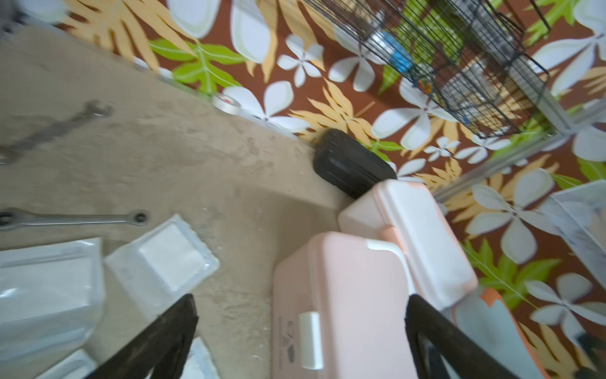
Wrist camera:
By my estimate, point column 179, row 344 is 82 millimeters from the camera.
By my estimate, point column 252, row 112 is 554 millimeters from the camera.
By my estimate, point column 528, row 282 is 583 millimeters from the camera.
By my estimate, point column 147, row 358 is 66 millimeters from the camera.
By my estimate, point column 192, row 71 is 471 millimeters from the camera.
By my estimate, point column 221, row 203 is 377 millimeters from the camera.
In camera coordinates, point column 338, row 177 has a depth of 523 millimeters.
The vector from point column 179, row 344 to point column 528, row 282 has a length of 859 millimeters.
